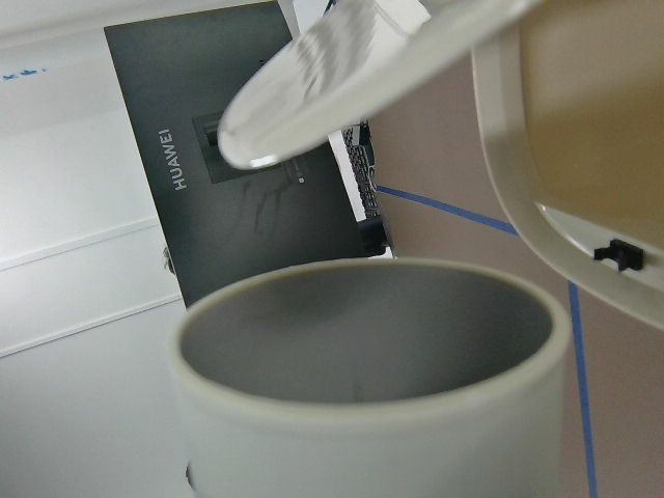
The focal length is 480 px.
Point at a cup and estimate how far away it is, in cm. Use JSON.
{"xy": [374, 352], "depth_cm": 14.0}
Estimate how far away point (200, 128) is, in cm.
81.9
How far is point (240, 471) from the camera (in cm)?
8.4
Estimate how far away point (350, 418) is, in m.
0.08
